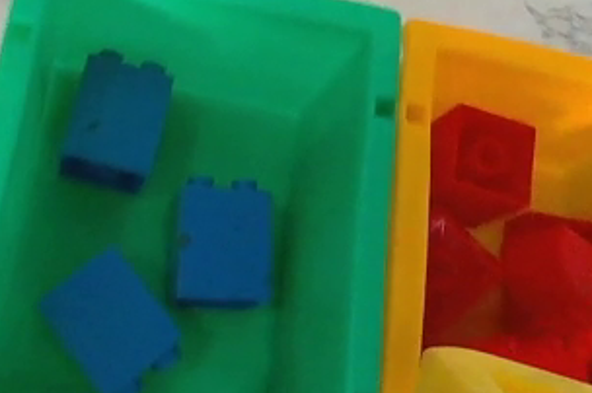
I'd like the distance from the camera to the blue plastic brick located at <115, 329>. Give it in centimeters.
24.1 cm.
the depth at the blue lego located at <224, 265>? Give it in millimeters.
253 mm.
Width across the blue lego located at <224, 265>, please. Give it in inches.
1.2 in.
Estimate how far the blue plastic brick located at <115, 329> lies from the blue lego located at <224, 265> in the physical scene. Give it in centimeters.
4.1 cm.
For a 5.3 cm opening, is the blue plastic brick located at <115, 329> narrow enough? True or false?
True.
